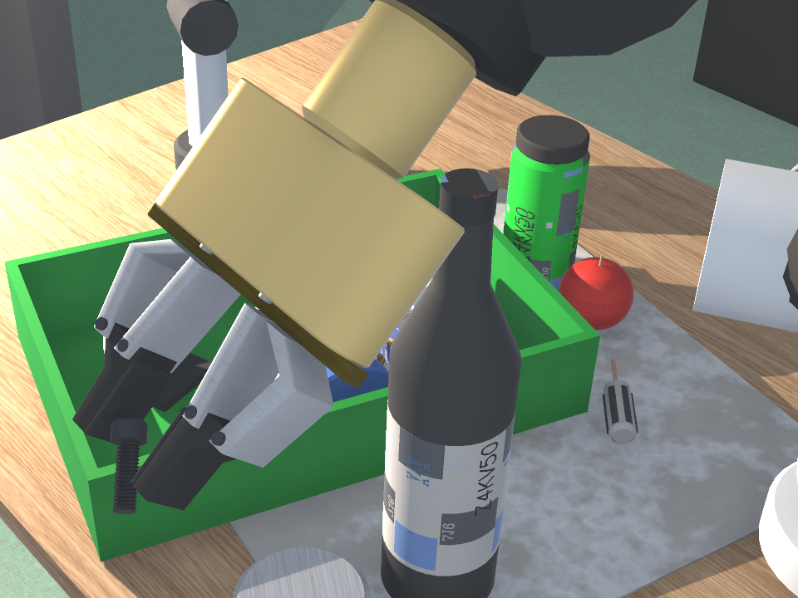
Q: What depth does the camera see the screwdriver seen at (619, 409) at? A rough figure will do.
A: Roughly 37 in.
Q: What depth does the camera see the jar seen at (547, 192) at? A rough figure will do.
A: Roughly 39 in.
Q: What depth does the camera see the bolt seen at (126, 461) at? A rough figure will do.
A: Roughly 17 in.
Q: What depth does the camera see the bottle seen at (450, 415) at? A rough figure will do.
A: Roughly 27 in.
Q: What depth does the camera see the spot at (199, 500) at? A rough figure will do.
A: Roughly 33 in.
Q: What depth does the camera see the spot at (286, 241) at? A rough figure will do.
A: Roughly 16 in.
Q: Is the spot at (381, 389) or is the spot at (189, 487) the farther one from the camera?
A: The spot at (381, 389).
